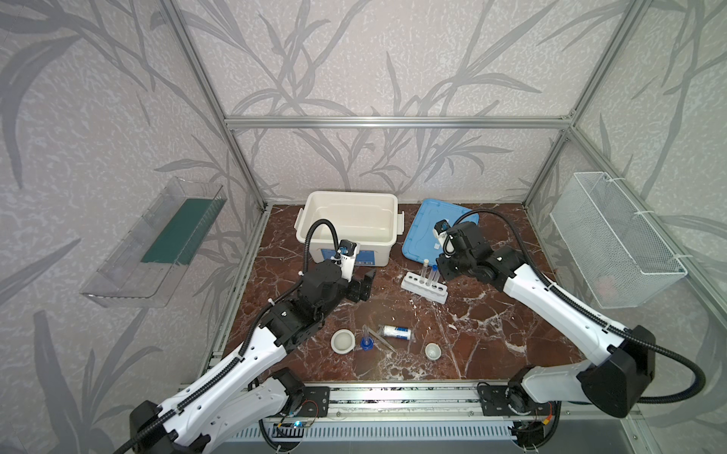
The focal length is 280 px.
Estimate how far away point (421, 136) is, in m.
1.05
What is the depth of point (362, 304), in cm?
94.5
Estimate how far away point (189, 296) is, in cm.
83.3
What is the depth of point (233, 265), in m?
1.07
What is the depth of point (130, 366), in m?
0.64
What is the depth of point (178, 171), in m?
0.79
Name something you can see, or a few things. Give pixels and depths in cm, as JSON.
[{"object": "large white ceramic dish", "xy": [343, 341], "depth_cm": 85.2}, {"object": "blue base small flask", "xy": [367, 343], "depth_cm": 85.9}, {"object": "aluminium front rail", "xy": [369, 402], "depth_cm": 76.8}, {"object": "small white ceramic crucible", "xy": [433, 350], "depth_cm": 83.8}, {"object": "white wire mesh basket", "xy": [619, 256], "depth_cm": 65.5}]
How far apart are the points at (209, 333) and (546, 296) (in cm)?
98.7
